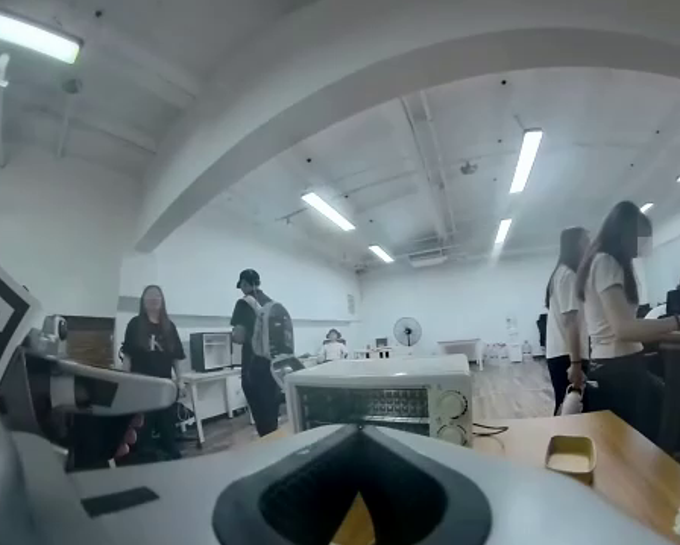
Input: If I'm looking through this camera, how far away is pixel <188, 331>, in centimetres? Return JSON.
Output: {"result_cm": 262.4}
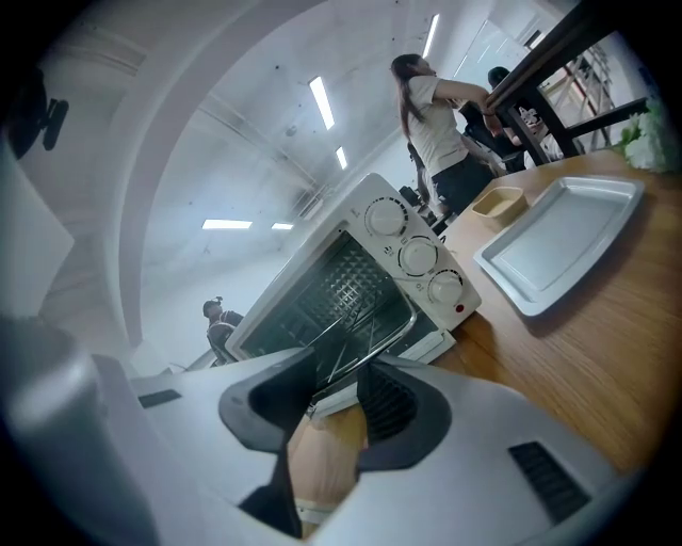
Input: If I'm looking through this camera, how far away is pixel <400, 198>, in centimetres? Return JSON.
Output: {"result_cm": 17.9}
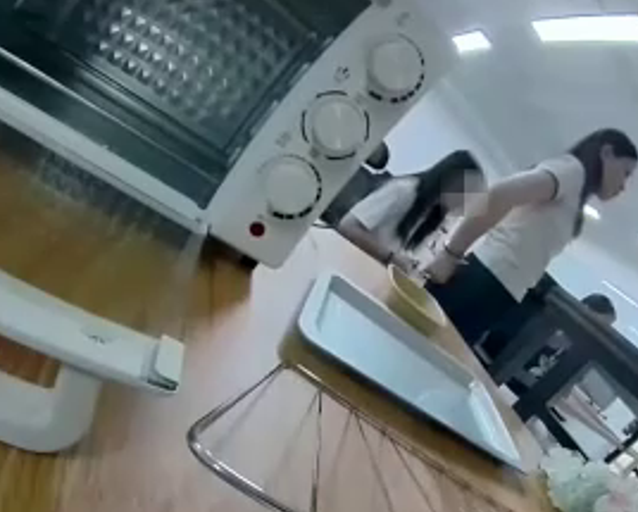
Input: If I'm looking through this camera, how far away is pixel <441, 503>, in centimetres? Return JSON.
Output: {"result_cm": 20.8}
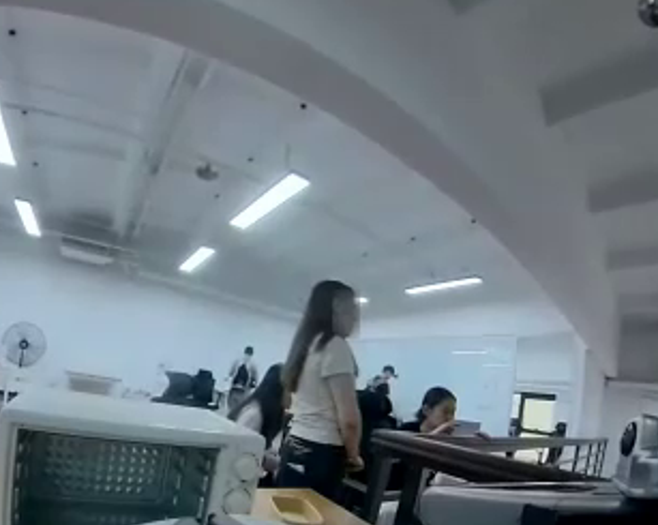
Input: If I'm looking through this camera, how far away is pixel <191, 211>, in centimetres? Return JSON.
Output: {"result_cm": 442.7}
